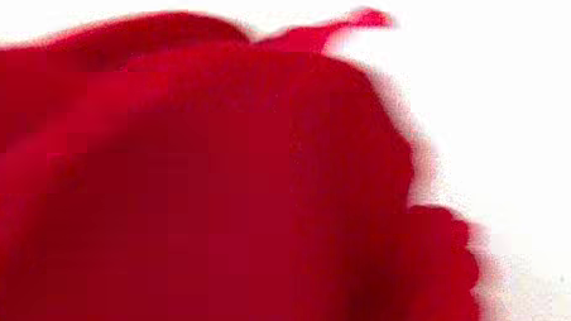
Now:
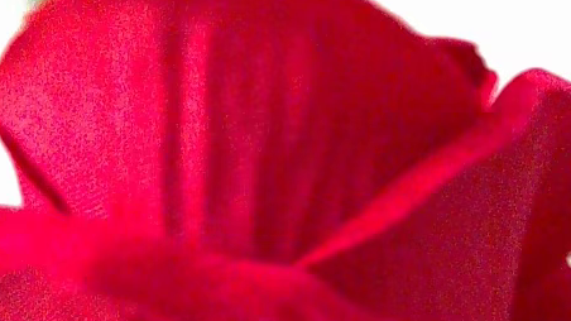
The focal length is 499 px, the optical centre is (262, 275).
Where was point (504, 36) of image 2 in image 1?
out of view
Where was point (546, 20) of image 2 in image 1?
out of view
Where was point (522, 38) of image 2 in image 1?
out of view
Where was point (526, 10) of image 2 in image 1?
out of view
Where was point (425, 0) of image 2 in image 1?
out of view
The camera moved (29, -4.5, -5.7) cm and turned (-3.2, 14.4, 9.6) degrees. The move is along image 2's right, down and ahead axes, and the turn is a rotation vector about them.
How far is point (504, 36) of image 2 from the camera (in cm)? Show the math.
Same point in image 1: out of view, so can't triangulate
Depth by eye ~ 26.4 cm
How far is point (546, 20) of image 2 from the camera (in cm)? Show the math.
Same point in image 1: out of view, so can't triangulate
Depth by eye ~ 27.0 cm
